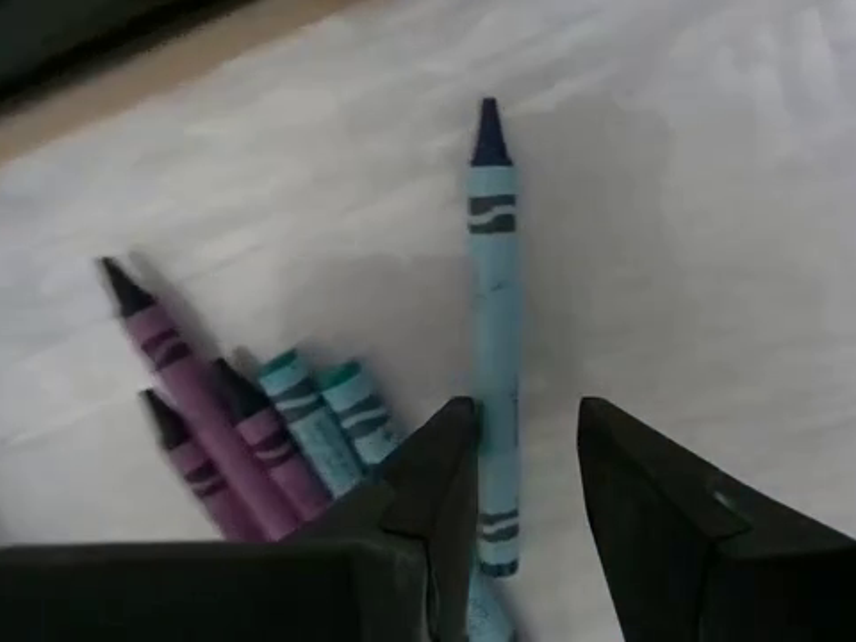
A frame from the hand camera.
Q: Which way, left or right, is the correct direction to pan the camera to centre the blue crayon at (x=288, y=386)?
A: left
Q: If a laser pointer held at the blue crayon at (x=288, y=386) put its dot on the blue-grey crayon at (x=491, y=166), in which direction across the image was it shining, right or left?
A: right
